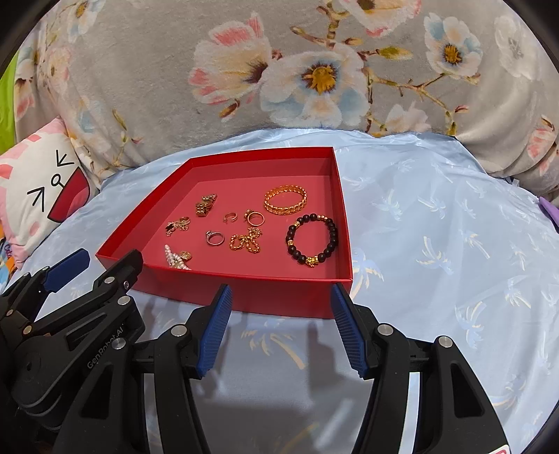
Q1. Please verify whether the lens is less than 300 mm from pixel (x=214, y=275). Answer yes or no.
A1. yes

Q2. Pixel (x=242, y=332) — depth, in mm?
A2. 153 mm

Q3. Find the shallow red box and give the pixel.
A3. (x=279, y=293)

